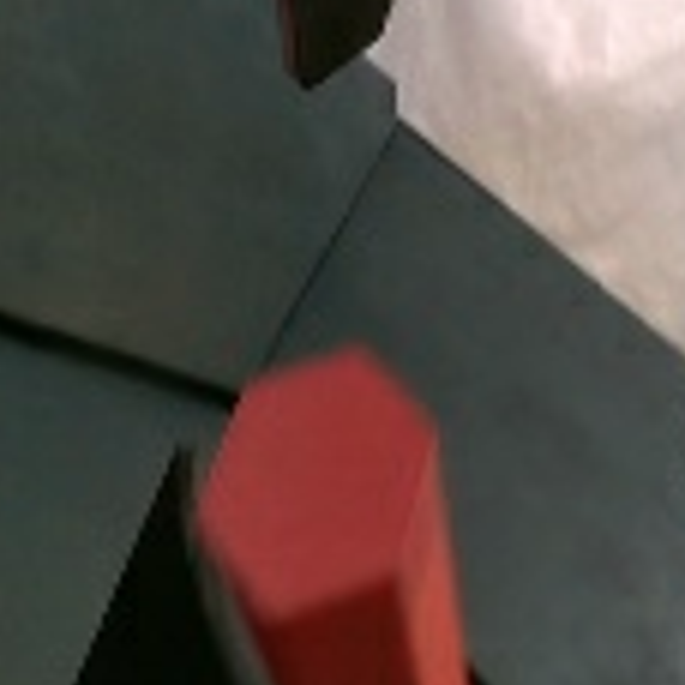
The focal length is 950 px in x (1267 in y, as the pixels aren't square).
[request] Is it the case that pixel x=123, y=165 lies farther from the camera than pixel x=585, y=51?
[reply] No
[request] Which has more distance from the camera: pixel x=435, y=375 or pixel x=93, y=579?
[reply] Pixel x=435, y=375
[request] I need to know which is nearer the camera, pixel x=363, y=345 or pixel x=3, y=315.
[reply] Pixel x=3, y=315
[request] Compute the depth of pixel x=219, y=621 in camera coordinates.
[reply] 19.0 cm
